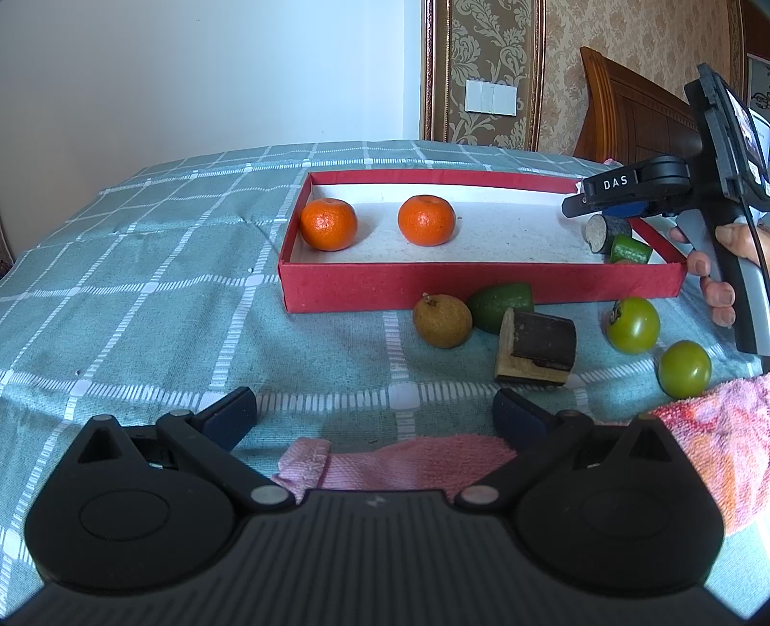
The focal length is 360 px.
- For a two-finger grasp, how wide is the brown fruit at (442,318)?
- 1.2 in
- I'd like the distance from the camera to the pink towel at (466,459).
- 4.5 in
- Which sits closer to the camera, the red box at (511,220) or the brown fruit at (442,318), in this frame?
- The brown fruit
